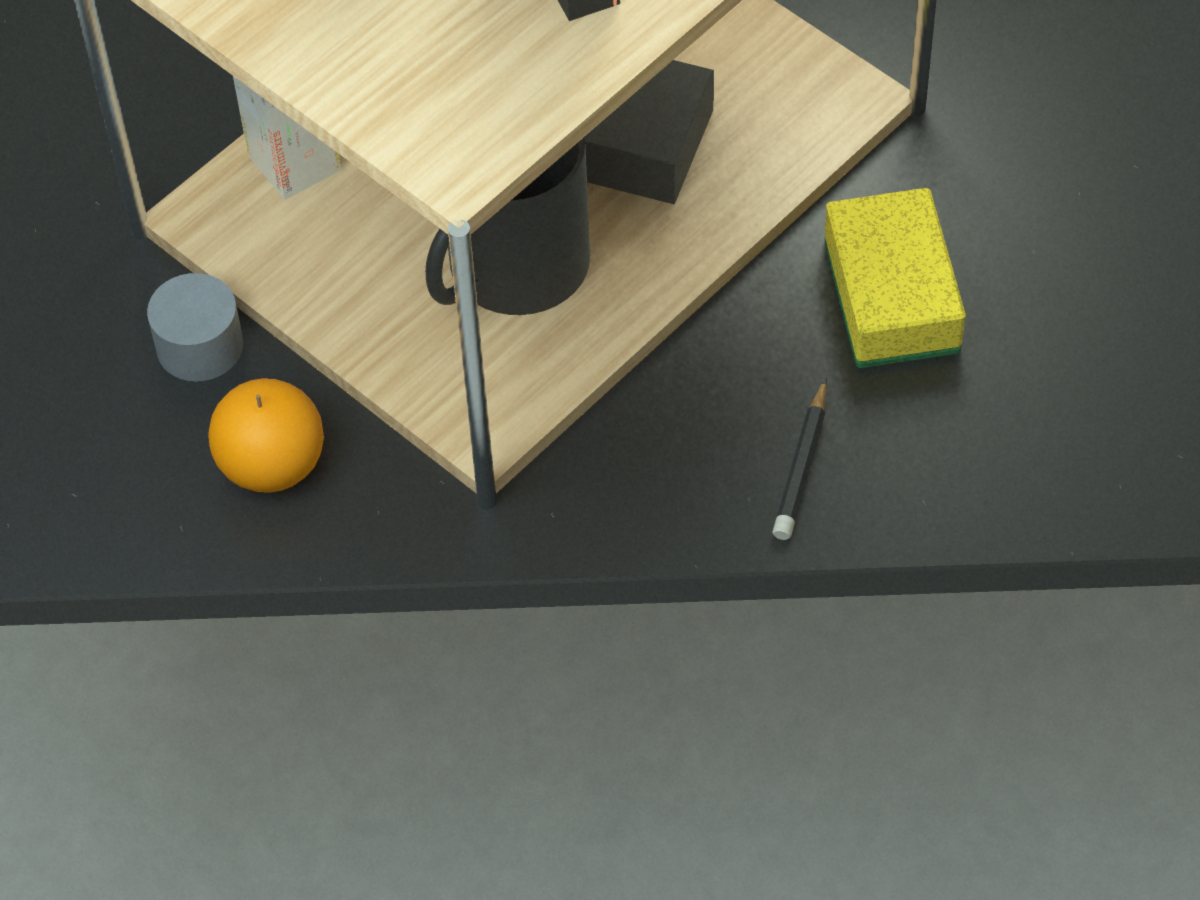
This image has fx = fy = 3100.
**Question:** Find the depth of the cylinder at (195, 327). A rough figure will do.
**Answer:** Approximately 6 feet

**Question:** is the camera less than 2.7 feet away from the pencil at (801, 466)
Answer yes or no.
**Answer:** No

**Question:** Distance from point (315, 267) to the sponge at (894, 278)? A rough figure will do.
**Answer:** Approximately 1 foot

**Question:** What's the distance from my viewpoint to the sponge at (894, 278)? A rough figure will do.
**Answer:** Approximately 6 feet

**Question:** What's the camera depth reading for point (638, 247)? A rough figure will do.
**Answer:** Approximately 6 feet

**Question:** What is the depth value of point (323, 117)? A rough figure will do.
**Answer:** Approximately 5 feet

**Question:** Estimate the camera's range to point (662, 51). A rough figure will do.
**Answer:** Approximately 5 feet

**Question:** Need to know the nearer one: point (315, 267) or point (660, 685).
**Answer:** Point (315, 267)

